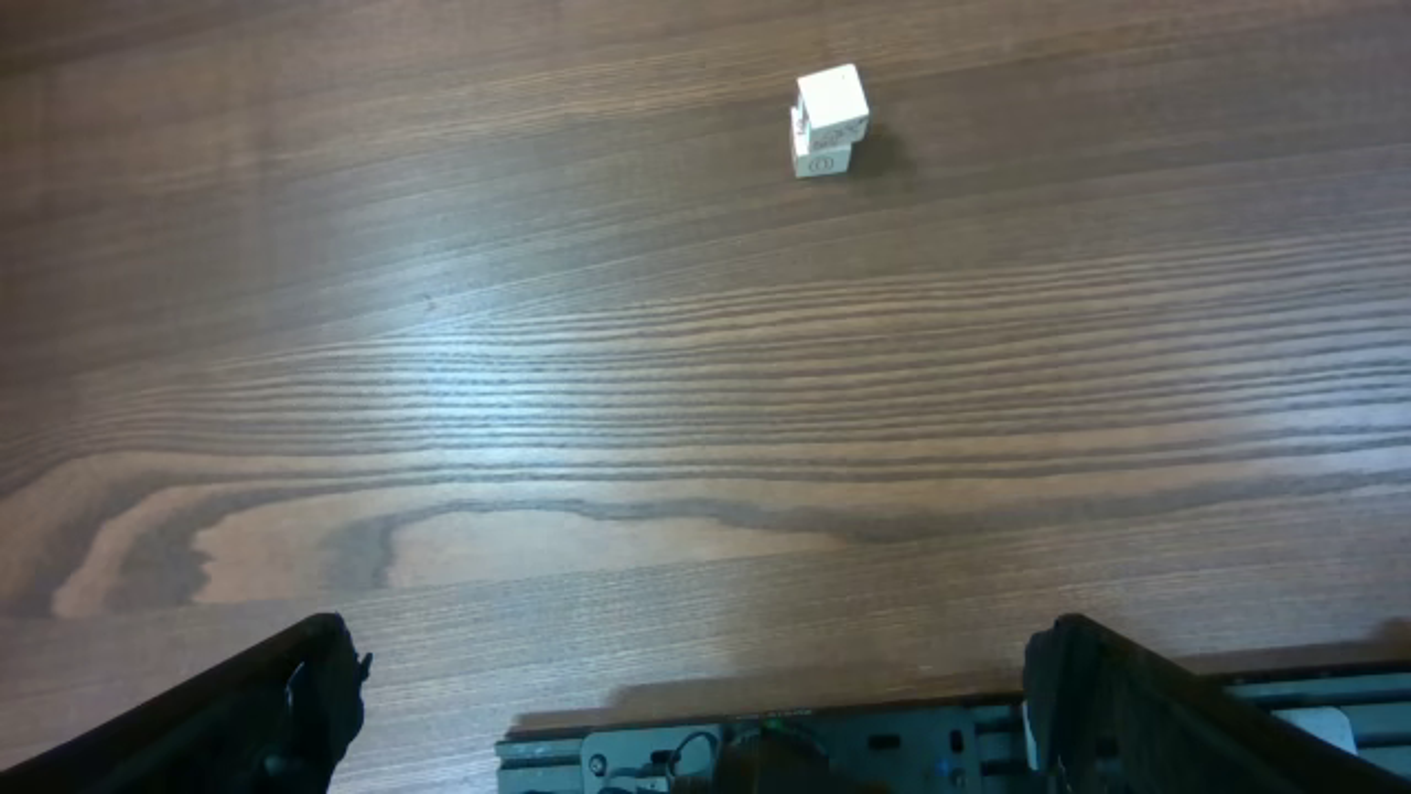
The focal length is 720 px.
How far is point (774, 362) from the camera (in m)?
0.410
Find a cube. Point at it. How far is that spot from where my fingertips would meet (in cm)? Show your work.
Where the fingertips would meet: pixel (699, 652), depth ≈ 9.5 cm
Cube: pixel (830, 89), depth ≈ 36.2 cm
Ahead = object depth − fingertip depth = 36.2 − 9.5 = 26.7 cm
Right of the fingertips ≈ 6.4 cm
Down from the fingertips ≈ -19.1 cm
Distance = √(ahead² + right² + down²) = √(26.7² + 6.4² + (-19.1)²) = 33.4 cm
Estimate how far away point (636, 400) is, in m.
0.416
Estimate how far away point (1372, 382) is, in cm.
37.3
